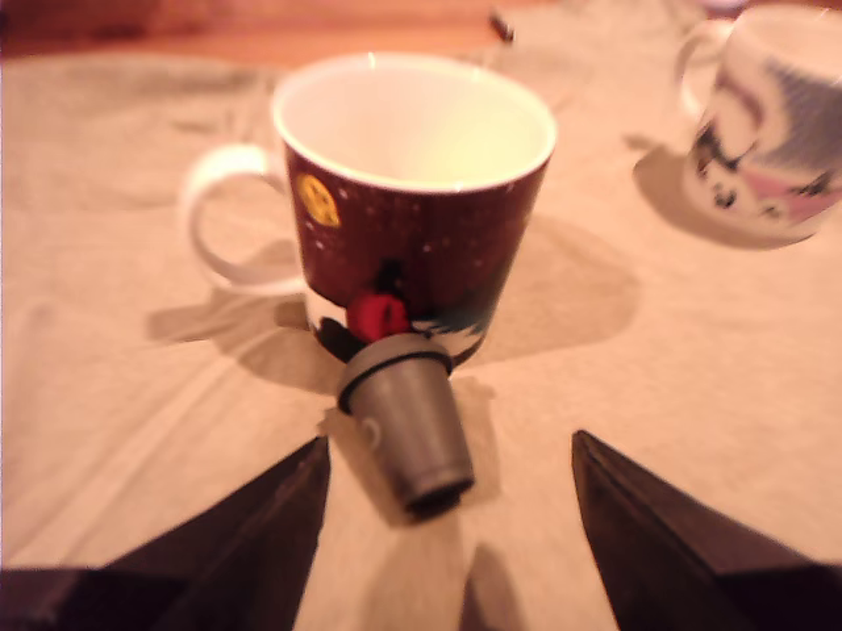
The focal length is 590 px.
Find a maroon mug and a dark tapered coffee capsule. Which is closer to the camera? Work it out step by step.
Maroon mug: at (416, 154), depth: about 21.6 cm
Dark tapered coffee capsule: at (396, 391), depth: about 16.2 cm
Compare the depths: 16.2 < 21.6
Answer: dark tapered coffee capsule
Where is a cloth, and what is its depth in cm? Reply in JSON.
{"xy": [662, 335], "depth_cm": 22.6}
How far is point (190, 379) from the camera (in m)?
0.188
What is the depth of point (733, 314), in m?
0.239
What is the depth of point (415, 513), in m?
0.163
